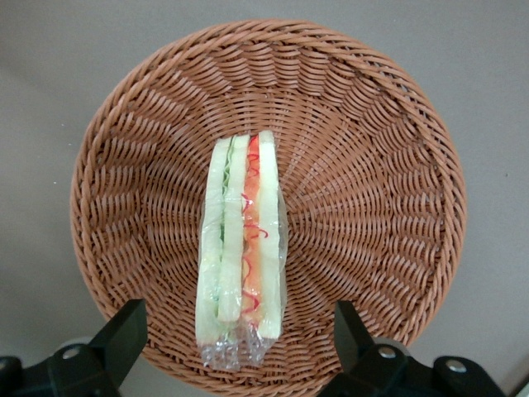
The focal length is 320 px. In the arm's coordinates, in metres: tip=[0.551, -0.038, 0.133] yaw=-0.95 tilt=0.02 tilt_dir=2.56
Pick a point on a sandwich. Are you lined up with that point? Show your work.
Sandwich: pixel (241, 248)
Going straight down, the gripper lands at: (245, 292)
Gap right in the picture ~ -0.003 m
Gap up in the picture ~ 0.020 m
Picture right, in the arm's axes = (cos(yaw), sin(yaw)) = (cos(-0.95), sin(-0.95)) = (0.582, -0.813)
Picture up, in the arm's axes = (-sin(yaw), cos(yaw)) = (0.813, 0.582)
Move = gap right * picture right + gap up * picture up = -0.003 * (0.582, -0.813) + 0.020 * (0.813, 0.582) = (0.015, 0.014) m
Goal = tip + move = (0.551, -0.038) + (0.015, 0.014) = (0.566, -0.024) m
Distance to move = sqrt(0.015**2 + 0.014**2) = 0.021 m
Lined up (within 0.02 m)? 0.021 >= 0.02, so no
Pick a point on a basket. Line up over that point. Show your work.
Basket: pixel (372, 207)
Going straight down, the gripper lands at: (245, 292)
Gap right in the picture ~ 0.100 m
Gap up in the picture ~ 0.028 m
Picture right, in the arm's axes = (cos(yaw), sin(yaw)) = (cos(-0.95), sin(-0.95)) = (0.582, -0.813)
Picture up, in the arm's axes = (-sin(yaw), cos(yaw)) = (0.813, 0.582)
Move = gap right * picture right + gap up * picture up = 0.100 * (0.582, -0.813) + 0.028 * (0.813, 0.582) = (0.081, -0.065) m
Goal = tip + move = (0.551, -0.038) + (0.081, -0.065) = (0.632, -0.103) m
Distance to move = sqrt(0.081**2 + (-0.065)**2) = 0.104 m
Lined up already (within 0.02 m)? 0.104 >= 0.02, so no
